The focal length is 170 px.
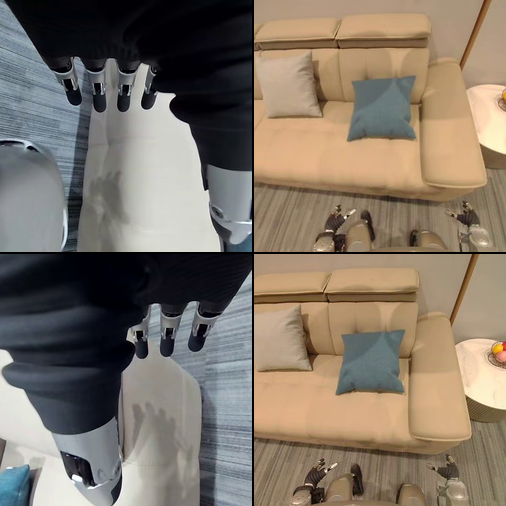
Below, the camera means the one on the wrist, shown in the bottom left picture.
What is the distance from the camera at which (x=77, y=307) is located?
0.045 metres

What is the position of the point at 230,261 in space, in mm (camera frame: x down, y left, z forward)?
(-40, -35, 56)

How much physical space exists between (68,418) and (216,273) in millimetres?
74

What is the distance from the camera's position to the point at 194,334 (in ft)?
0.514

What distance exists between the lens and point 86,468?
6.8 centimetres

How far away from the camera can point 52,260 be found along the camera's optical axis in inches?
1.51

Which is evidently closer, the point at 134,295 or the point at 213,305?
the point at 134,295

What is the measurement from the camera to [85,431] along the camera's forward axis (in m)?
0.063

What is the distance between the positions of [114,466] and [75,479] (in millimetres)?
16

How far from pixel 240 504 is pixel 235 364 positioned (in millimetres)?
441

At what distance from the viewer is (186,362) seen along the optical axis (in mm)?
691

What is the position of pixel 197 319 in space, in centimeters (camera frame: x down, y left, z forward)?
(-4.9, -5.8, 13.6)

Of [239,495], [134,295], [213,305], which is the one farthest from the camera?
[239,495]

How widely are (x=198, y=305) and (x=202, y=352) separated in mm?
596

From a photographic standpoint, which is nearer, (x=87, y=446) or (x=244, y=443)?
(x=87, y=446)

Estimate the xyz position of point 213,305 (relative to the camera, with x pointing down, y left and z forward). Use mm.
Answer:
(-42, -49, 95)

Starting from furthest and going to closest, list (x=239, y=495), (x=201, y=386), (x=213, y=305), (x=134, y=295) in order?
(x=201, y=386) > (x=239, y=495) > (x=213, y=305) > (x=134, y=295)

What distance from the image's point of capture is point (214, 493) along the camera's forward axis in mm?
516

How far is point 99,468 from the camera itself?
70 millimetres

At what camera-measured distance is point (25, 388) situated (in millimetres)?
57

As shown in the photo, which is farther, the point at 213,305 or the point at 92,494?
the point at 213,305

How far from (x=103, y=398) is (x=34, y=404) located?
0.024 metres

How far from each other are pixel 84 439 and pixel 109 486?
29 mm
